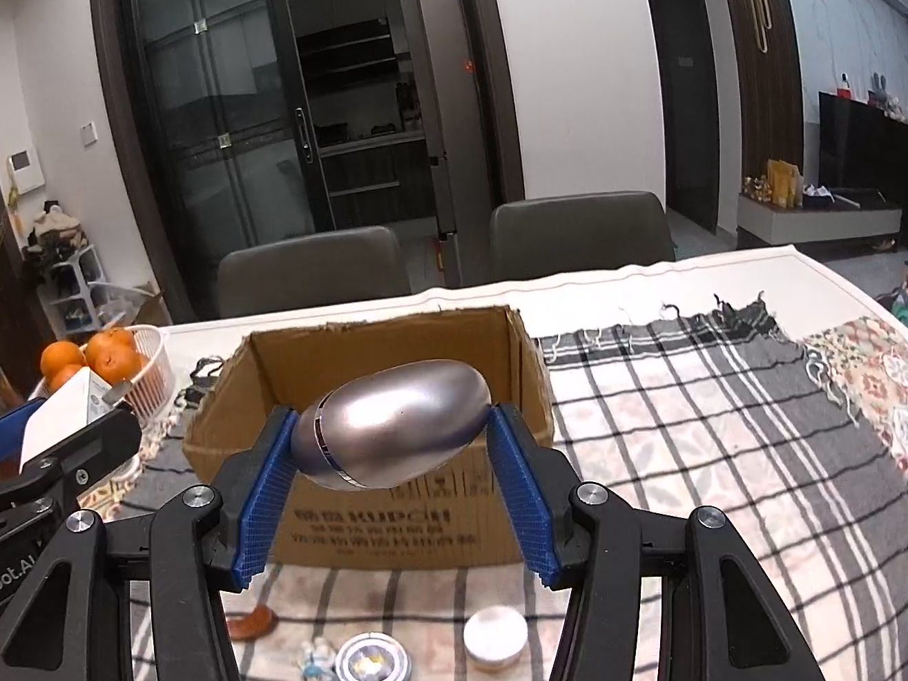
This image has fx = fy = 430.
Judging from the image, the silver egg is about 5 cm long.
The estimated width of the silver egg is 3 cm.
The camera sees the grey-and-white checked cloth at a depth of 35 cm.
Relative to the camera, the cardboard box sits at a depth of 24 cm.
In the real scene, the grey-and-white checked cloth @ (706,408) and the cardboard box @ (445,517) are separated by 32 cm, point to point.
